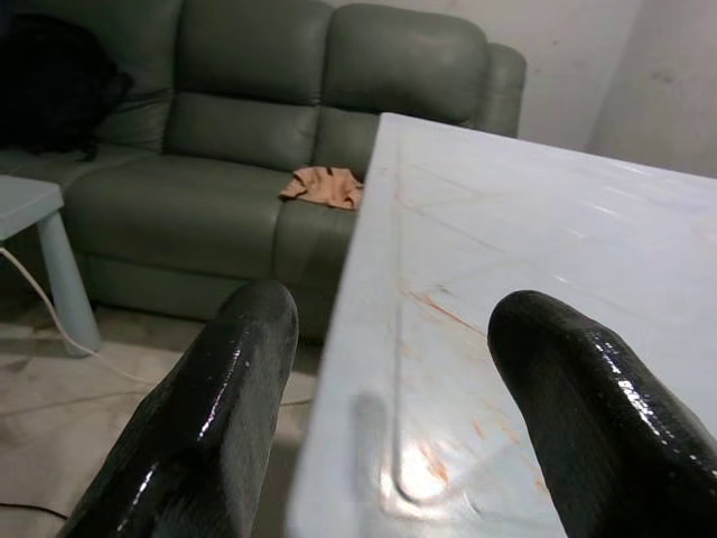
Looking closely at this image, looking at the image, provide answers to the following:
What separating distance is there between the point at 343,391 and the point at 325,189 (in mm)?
1068

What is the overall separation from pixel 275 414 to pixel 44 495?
105.1cm

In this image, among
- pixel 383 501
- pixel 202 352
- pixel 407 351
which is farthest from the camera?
pixel 407 351

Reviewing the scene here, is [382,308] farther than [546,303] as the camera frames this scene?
Yes

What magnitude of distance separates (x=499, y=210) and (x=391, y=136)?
280mm

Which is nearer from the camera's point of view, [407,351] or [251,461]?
[251,461]

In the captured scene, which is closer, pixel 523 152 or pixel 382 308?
pixel 382 308

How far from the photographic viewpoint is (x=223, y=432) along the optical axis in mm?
59

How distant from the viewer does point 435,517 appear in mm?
154

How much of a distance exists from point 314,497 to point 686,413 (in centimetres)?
12.4

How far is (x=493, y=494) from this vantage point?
16.6 centimetres

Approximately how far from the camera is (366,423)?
0.187 metres

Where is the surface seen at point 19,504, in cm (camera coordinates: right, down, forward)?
(-62.7, 43.6, 84.9)

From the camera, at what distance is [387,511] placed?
152 millimetres

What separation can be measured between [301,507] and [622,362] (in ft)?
0.396

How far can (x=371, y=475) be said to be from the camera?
0.539ft

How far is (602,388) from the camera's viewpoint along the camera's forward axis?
0.066m

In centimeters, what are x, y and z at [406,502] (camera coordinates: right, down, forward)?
(1.6, 8.1, 15.7)

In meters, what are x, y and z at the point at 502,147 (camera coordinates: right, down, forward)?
(0.235, -0.201, 0.756)

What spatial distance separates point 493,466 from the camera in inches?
7.00

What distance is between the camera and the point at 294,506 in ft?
0.499

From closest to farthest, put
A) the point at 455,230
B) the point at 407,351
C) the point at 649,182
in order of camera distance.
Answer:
the point at 407,351, the point at 455,230, the point at 649,182

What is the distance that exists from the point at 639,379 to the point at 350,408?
14.2cm
